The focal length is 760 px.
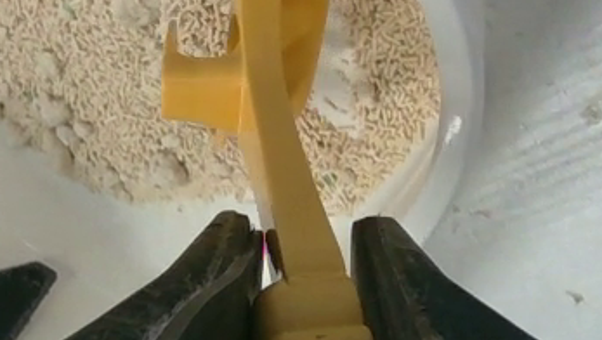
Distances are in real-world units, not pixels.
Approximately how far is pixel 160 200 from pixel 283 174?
8.60 inches

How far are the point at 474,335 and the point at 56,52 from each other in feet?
0.95

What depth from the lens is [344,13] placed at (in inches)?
10.16

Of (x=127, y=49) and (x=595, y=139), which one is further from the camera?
(x=127, y=49)

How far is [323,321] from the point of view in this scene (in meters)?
0.10

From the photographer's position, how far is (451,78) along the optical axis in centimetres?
17.2

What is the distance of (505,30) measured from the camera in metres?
0.24

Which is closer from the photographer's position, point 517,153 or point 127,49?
point 517,153

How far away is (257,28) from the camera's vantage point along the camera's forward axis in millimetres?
169

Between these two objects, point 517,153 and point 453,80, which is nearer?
point 453,80

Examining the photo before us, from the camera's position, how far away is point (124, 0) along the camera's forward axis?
29.9cm

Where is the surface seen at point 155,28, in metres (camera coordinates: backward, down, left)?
(-0.297, -0.056, 0.057)

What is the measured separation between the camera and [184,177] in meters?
0.33

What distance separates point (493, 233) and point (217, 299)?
0.621 ft

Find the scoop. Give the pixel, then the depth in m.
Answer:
(278, 6), 0.173 m

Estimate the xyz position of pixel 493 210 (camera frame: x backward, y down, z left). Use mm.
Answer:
(-266, 14, -68)

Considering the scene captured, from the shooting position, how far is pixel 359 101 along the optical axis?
0.27 meters

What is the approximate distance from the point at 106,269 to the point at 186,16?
16.6 centimetres
